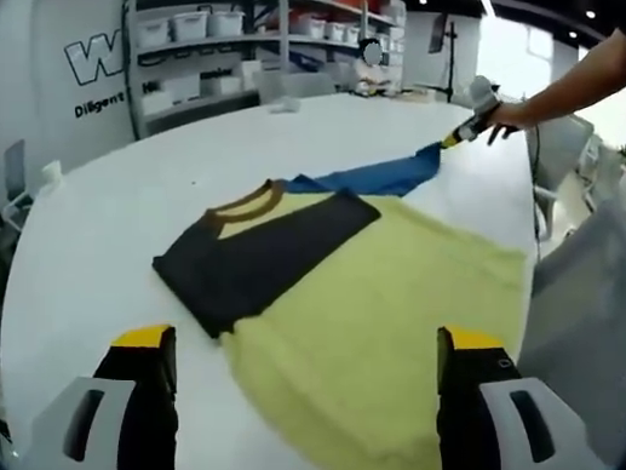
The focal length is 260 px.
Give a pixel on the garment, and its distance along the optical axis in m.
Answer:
[374, 313], 0.245 m

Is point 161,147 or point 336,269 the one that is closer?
point 336,269

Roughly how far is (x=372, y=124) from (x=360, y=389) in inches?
33.70

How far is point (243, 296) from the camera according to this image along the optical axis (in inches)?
10.07

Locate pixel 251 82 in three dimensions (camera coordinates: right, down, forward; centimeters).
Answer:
(-60.4, -146.1, 213.0)

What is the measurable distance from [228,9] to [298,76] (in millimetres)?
1910

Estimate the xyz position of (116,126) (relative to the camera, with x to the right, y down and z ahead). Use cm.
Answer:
(-187.8, -98.5, 175.6)

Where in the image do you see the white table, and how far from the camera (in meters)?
(102, 216), 0.379 meters

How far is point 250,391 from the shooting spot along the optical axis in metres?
0.179

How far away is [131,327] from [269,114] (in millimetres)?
956

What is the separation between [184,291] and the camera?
0.257 meters

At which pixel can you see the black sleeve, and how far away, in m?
[253, 252], 0.312 m

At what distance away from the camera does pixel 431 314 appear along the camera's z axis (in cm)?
24.0

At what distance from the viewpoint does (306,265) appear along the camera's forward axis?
0.298 meters

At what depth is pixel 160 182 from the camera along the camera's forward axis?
484 mm

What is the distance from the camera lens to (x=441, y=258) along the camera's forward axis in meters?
0.303

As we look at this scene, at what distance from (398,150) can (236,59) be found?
2.748 metres

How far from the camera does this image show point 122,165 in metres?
0.588

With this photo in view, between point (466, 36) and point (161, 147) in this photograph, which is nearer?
point (161, 147)

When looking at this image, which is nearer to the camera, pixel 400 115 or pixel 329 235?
pixel 329 235
